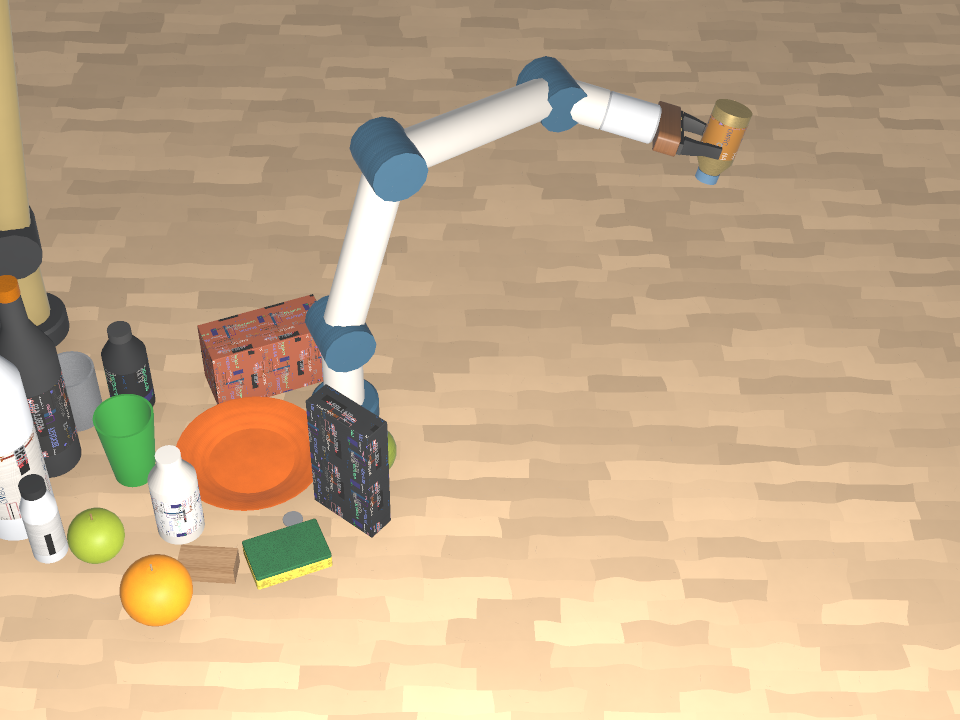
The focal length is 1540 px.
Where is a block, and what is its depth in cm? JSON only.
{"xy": [210, 563], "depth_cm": 183.8}
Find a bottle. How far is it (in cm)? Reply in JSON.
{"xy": [724, 136], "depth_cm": 196.4}
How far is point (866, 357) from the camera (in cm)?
213.9
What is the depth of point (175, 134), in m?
2.46
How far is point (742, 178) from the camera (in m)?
2.41
